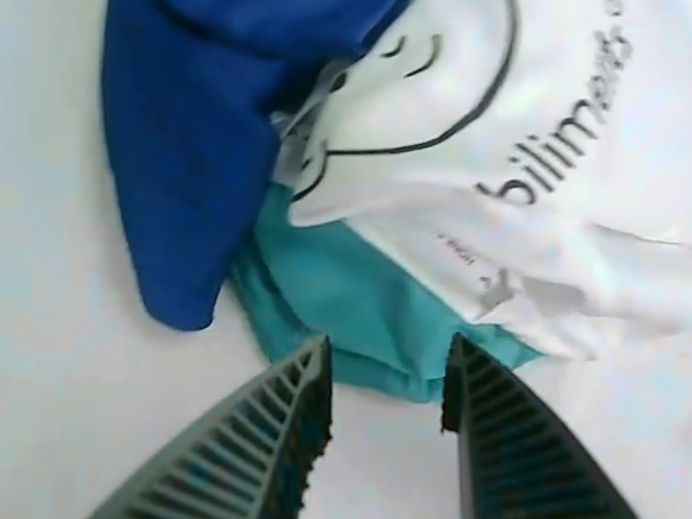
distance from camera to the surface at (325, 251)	0.272 m.
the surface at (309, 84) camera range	0.265 m.
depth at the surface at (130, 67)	0.278 m.
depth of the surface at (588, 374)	0.273 m.
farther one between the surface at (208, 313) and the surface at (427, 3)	The surface at (208, 313).
